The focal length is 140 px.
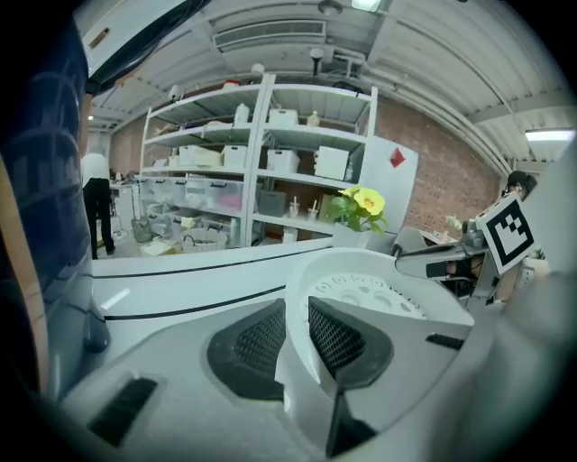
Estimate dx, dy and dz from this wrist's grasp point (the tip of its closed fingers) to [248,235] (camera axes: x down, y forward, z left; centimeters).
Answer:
(-0.7, 121.7, 47.5)

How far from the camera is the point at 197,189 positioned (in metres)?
1.18

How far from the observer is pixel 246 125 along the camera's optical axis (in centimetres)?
100.9

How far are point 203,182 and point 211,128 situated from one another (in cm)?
55.4

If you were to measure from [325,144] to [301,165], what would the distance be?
1.474 ft

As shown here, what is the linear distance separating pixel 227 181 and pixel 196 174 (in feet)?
2.12

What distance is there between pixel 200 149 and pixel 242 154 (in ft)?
1.70

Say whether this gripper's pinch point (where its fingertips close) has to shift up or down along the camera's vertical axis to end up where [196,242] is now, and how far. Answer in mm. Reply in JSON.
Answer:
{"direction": "down", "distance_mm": 53}

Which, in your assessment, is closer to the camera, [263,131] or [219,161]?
[263,131]

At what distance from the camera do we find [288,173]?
1.12 m

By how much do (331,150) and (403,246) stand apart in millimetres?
1112

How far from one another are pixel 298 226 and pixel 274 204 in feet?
0.98

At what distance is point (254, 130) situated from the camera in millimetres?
1008

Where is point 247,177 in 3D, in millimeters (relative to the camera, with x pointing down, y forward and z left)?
(-484, 1138, 425)

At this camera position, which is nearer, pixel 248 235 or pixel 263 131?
pixel 263 131

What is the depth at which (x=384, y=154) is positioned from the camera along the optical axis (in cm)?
98.1

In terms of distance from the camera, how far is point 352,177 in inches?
47.37

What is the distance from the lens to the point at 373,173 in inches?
41.11

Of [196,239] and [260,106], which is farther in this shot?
[196,239]

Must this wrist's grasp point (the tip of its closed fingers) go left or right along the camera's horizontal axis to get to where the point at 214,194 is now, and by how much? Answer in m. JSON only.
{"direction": "left", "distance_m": 0.793}

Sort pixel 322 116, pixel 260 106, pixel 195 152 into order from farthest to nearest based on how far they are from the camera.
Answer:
pixel 322 116 → pixel 195 152 → pixel 260 106

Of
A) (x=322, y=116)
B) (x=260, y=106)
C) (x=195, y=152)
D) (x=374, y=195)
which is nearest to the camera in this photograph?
(x=374, y=195)

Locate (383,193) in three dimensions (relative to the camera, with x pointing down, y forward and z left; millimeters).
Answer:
(-342, 1088, -799)

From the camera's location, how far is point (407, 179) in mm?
1018

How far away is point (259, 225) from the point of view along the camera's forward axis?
181.6cm

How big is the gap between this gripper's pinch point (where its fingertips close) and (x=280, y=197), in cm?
114.8

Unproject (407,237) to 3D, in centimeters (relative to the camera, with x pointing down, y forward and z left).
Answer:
(6.5, 115.9, -114.6)
